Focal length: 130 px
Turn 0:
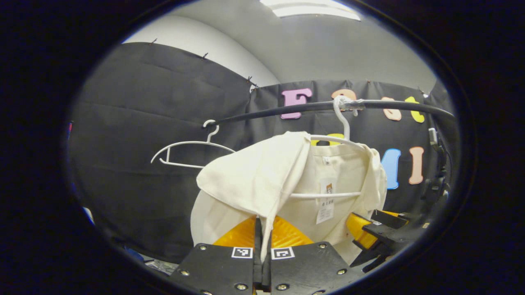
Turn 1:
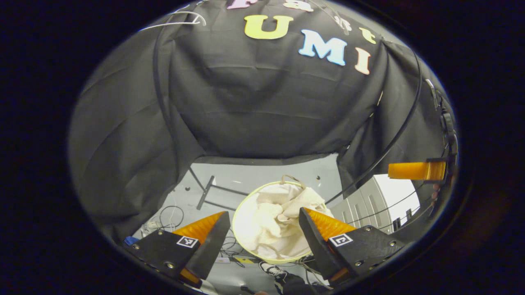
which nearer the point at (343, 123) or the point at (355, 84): point at (355, 84)
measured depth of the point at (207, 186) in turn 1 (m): 0.835
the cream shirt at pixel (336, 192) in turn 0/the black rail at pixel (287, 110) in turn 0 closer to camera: cream shirt
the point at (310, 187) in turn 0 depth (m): 0.194
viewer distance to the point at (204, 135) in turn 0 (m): 0.941
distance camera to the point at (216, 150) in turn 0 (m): 1.014
